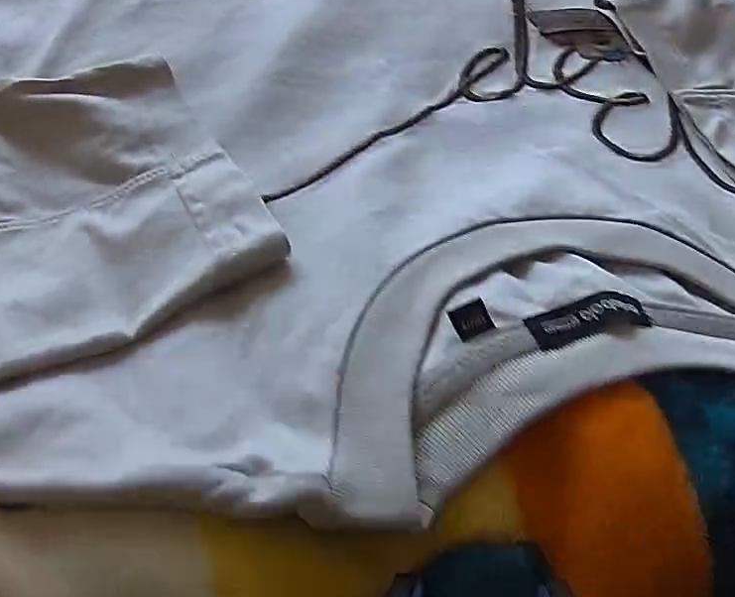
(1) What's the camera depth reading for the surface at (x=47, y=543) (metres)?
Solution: 0.157
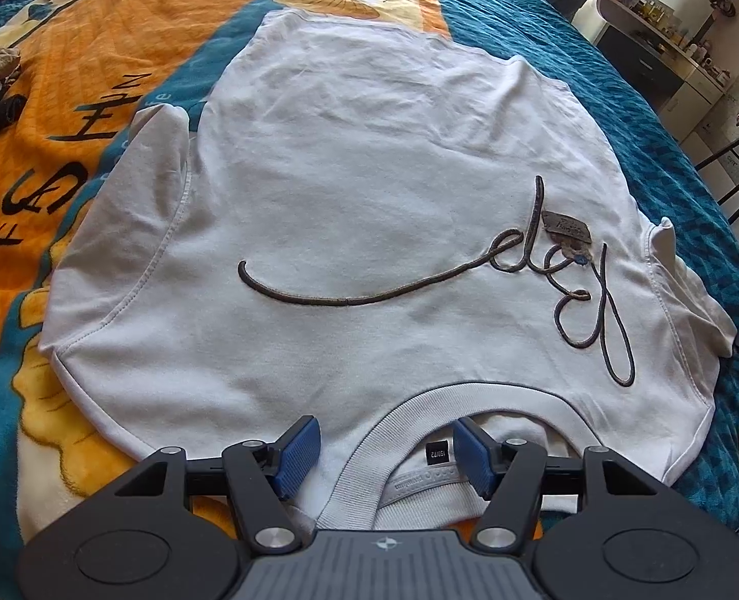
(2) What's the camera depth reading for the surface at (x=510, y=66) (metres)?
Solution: 0.424
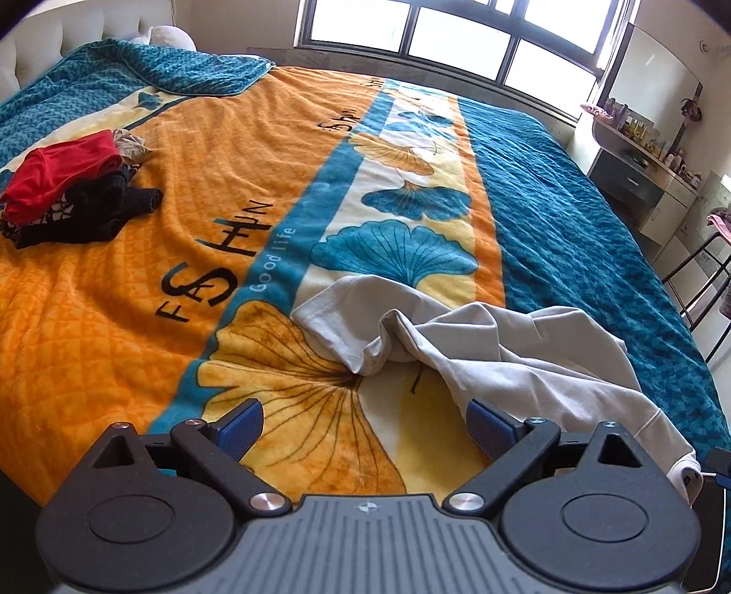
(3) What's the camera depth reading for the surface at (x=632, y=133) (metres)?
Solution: 1.494
